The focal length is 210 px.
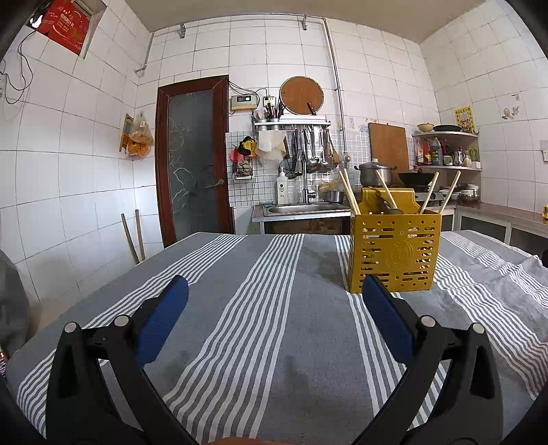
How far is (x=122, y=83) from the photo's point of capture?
1.138 m

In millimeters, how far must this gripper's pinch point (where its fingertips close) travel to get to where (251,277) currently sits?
264

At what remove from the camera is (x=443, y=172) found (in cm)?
170.5

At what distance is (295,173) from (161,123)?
47.43 inches

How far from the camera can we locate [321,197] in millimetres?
1601

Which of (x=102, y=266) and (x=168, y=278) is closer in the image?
(x=168, y=278)

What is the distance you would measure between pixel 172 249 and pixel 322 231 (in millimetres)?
882

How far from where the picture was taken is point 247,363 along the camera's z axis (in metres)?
0.176

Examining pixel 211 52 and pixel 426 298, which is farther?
pixel 211 52

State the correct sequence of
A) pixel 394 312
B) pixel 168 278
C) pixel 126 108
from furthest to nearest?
1. pixel 126 108
2. pixel 168 278
3. pixel 394 312

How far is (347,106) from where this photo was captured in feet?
5.124

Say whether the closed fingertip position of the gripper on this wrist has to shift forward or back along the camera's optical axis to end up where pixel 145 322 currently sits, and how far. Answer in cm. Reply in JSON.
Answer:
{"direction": "back", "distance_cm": 6.6}

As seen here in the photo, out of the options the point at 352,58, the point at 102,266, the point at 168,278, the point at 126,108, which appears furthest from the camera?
the point at 352,58

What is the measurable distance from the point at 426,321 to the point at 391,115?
2120 mm

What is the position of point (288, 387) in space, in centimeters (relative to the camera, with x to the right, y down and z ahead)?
(1.4, 15.2, 14.4)

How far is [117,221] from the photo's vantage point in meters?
1.288

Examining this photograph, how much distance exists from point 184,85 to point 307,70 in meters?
1.069

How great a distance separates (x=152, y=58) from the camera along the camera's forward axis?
4.367 feet

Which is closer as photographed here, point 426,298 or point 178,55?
point 426,298

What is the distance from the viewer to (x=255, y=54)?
143.0 cm

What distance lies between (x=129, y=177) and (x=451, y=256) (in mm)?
2027

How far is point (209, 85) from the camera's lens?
1.456m

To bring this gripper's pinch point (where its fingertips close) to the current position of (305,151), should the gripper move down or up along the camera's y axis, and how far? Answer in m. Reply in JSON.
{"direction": "up", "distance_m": 0.538}

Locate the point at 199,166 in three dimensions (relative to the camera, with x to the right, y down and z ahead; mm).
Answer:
(-595, -414, 1583)

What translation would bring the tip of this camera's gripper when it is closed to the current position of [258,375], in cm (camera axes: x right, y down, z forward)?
(-1.4, 11.5, 2.9)

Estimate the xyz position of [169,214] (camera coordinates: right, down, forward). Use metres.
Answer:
(-0.871, -0.030, 1.623)

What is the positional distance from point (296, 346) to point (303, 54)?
80.63 inches
